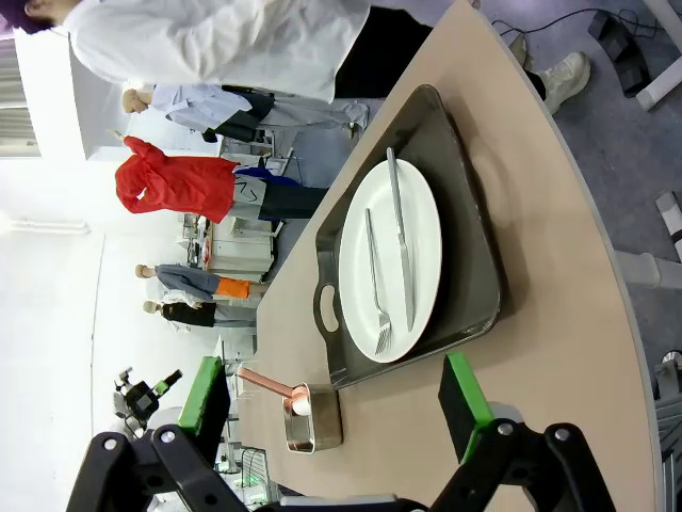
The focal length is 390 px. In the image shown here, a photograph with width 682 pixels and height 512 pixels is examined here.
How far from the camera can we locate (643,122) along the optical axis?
2.681ft

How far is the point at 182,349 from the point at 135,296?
3.466 ft

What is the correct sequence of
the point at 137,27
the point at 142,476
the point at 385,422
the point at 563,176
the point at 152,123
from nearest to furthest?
the point at 142,476 < the point at 563,176 < the point at 385,422 < the point at 137,27 < the point at 152,123

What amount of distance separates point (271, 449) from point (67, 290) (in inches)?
200.95

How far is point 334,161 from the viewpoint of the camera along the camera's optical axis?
3.080 metres

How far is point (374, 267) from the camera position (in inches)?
20.86

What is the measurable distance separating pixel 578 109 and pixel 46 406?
19.708ft

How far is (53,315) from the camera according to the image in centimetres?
432.0

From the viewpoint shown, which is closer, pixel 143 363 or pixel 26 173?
pixel 26 173

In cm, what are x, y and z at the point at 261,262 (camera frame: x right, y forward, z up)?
(-95.7, 455.2, 0.5)

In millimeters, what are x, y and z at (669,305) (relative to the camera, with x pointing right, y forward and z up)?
(872, 756, -112)

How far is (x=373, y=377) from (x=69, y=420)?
5.407m

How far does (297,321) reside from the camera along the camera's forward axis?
0.873 m

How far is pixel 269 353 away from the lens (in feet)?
3.660

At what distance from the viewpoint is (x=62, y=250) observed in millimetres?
4665

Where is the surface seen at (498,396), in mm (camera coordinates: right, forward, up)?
(143, 320, -122)

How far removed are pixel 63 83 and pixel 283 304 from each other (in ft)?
11.784

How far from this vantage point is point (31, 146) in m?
3.801

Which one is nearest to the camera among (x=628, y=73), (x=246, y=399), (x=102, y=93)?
(x=628, y=73)

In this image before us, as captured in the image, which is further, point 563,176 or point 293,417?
point 293,417

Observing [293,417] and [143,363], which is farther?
[143,363]

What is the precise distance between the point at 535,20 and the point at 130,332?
5659 millimetres

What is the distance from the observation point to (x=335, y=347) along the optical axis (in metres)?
0.635
